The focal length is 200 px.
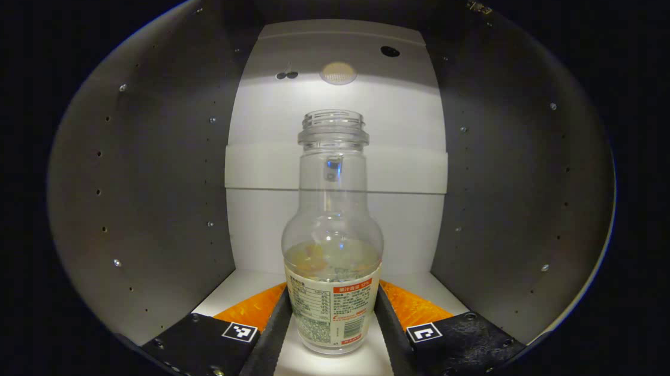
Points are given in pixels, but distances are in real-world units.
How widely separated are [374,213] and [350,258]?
0.595ft

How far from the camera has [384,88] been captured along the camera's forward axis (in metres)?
0.265

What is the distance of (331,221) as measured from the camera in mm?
97

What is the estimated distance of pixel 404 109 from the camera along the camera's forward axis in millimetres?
265

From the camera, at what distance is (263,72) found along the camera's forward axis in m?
0.260

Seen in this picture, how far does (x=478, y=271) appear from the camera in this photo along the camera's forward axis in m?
0.161

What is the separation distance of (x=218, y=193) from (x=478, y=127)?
36.8 cm

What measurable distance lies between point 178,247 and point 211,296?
10.0 cm

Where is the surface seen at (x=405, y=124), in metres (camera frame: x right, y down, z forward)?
(0.107, -0.111, 0.265)

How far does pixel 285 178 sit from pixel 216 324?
0.224m

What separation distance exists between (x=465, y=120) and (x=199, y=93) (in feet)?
1.158

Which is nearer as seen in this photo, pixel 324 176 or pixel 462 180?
pixel 324 176

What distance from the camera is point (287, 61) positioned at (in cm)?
26.1

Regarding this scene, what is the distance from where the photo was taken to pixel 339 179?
100 millimetres

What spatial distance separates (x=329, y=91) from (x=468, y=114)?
207mm

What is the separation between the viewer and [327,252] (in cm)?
9.0

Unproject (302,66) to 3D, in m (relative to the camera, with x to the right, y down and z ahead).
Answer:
(-0.055, -0.236, 0.262)

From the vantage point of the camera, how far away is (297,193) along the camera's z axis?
26.3 cm

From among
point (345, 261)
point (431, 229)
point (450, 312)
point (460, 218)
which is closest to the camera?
point (345, 261)

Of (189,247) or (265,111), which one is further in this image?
(265,111)

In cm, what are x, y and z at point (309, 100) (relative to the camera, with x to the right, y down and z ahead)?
(-3.8, -15.1, 26.3)

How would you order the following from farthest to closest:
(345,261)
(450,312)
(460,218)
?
(460,218) > (450,312) > (345,261)

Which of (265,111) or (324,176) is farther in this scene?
(265,111)
